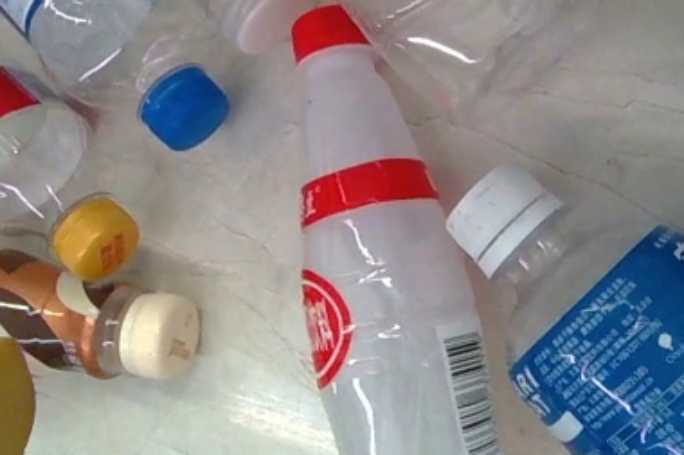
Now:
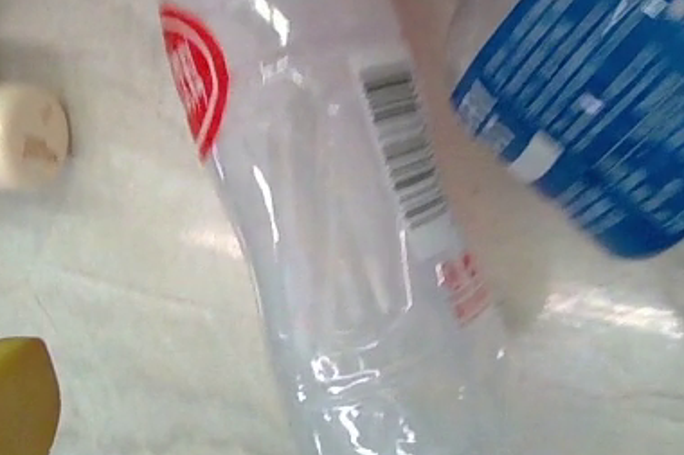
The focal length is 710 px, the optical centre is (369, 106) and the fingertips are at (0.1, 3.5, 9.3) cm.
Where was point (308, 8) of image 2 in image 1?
[413, 288]
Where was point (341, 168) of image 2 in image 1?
[425, 409]
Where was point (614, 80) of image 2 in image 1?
[621, 383]
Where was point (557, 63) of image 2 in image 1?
[583, 366]
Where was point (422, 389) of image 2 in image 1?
out of view
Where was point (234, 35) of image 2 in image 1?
[359, 303]
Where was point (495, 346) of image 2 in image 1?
out of view
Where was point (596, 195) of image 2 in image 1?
out of view
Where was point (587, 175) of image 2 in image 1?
[601, 446]
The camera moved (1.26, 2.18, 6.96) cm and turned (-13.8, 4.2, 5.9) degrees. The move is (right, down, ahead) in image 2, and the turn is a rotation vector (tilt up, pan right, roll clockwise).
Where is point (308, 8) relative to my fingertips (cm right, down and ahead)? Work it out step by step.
Match in image 1: (413, 288)
Lens distortion: small
Without the rotation = (413, 288) rotated by (13.8, -4.2, -5.9) degrees = (369, 111)
Disparity in y = 111 - 8 = 103 px
Pixels from centre = 111 - 106 = 5 px
Depth = (focal length * move down - pixels from centre * move ahead) / disparity = (710 * 2.18 - 5 * 6.96) / 103 = (1547.8 - 34.8) / 103 = 1513 / 103 = 14.7 cm
Right of the camera = (x - centre x) * depth / focal length = (308 - 369) * 14.7 / 710 = -1.3 cm
Down from the camera = (y - centre y) * depth / focal length = (8 - 106) * 14.7 / 710 = -2.0 cm
Offset = (right, down, depth) - fingertips = (-1.3, -2.0, 14.7) - (0.1, 3.5, 9.3) = (-1.4, -5.5, 5.4) cm
Between the fingers? no
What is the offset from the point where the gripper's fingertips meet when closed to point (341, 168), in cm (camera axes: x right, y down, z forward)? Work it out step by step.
Match in image 1: (425, 409)
Lens distortion: small
Without the rotation = (425, 409) rotated by (13.8, -4.2, -5.9) degrees = (391, 218)
Disparity in x = 391 - 341 = 50 px
Pixels from centre = 391 - 369 = 22 px
Depth = (focal length * move right - pixels from centre * move ahead) / disparity = (710 * 1.26 - 22 * 6.96) / 50 = (894.6 - 153.12) / 50 = 741.48 / 50 = 14.8 cm
Right of the camera = (x - centre x) * depth / focal length = (341 - 369) * 14.8 / 710 = -0.6 cm
Down from the camera = (y - centre y) * depth / focal length = (168 - 106) * 14.8 / 710 = 1.3 cm
Offset = (right, down, depth) - fingertips = (-0.6, 1.3, 14.8) - (0.1, 3.5, 9.3) = (-0.7, -2.2, 5.5) cm
Between the fingers? no
